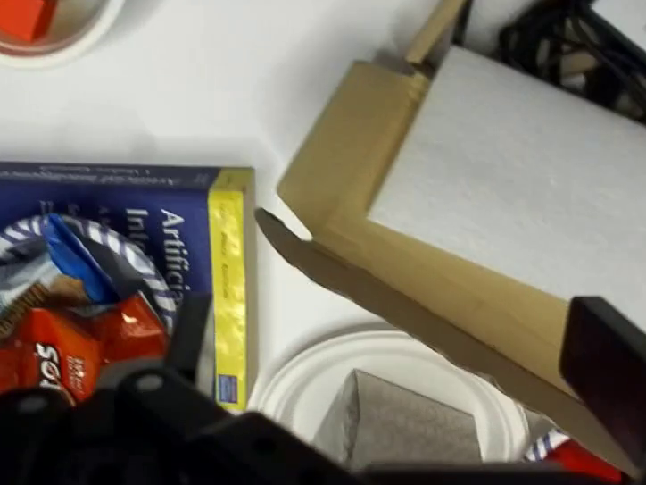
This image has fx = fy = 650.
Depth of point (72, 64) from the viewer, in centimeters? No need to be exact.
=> Depth: 46 centimeters.
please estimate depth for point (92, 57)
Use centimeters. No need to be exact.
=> It's 46 centimeters away.
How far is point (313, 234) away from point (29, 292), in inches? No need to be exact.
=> Straight line: 7 inches.
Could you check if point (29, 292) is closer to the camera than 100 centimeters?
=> Yep.
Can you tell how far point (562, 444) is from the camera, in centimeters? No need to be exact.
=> 53 centimeters.
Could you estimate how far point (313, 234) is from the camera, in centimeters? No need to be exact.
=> The camera is 40 centimeters from point (313, 234).
